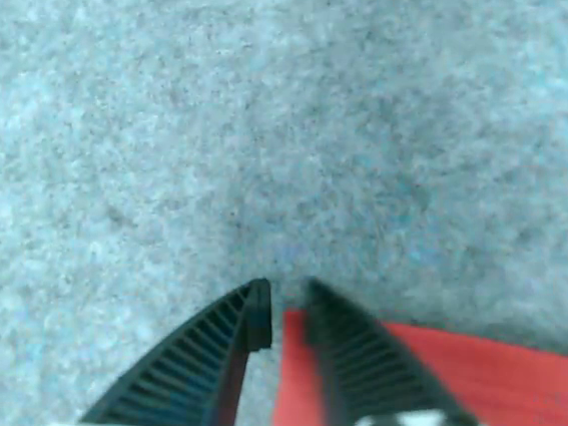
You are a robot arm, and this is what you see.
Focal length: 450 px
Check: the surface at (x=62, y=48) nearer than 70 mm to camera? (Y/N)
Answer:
N
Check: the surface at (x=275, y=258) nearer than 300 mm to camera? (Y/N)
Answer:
Y
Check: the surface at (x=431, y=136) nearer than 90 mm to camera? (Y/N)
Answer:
N
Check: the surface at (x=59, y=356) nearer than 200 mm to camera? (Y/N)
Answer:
Y
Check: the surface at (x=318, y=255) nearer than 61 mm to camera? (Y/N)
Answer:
N
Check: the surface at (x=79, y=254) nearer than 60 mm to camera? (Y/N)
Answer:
N
